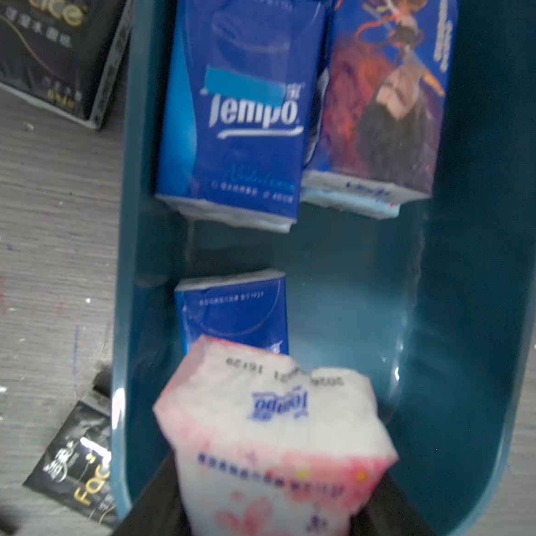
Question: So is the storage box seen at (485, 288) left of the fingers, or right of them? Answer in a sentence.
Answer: To grasp the storage box seen at (485, 288), the jaws have to slide right.

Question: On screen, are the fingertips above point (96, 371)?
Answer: No.

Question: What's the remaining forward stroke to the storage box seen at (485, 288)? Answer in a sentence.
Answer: The fingertips would come level with the storage box seen at (485, 288) after a forward move of 5.7 cm.

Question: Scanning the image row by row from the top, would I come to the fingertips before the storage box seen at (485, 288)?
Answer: No.

